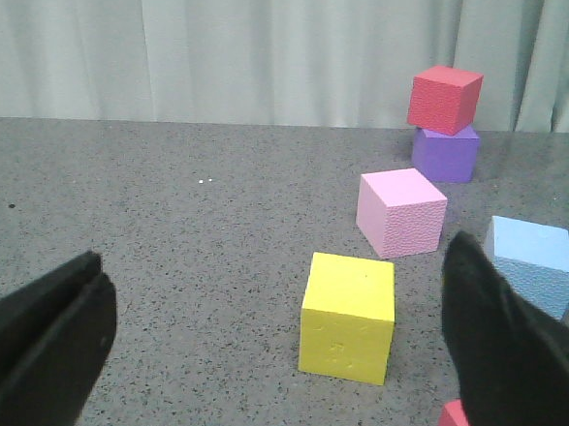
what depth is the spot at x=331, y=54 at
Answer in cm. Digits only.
67.2
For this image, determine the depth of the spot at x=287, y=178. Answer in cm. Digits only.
58.7
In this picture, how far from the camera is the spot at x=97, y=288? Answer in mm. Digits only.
89
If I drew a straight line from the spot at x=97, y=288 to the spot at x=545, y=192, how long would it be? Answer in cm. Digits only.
59.1
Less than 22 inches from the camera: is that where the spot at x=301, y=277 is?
Yep
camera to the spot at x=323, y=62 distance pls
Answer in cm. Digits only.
67.9
